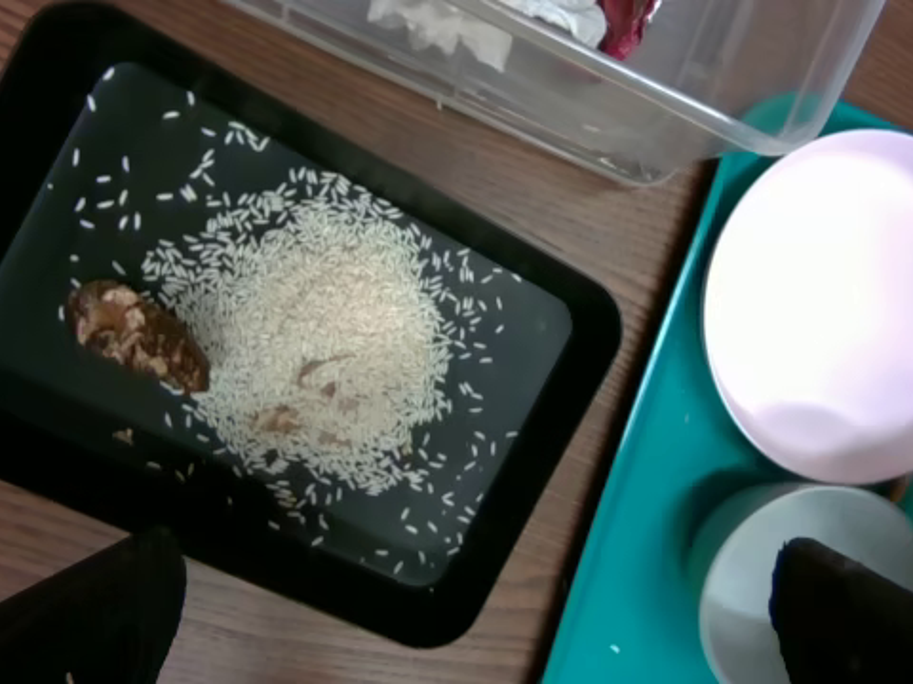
> How far must the arm move sideways so the gripper is aligned with the black tray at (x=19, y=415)?
left 8.2 in
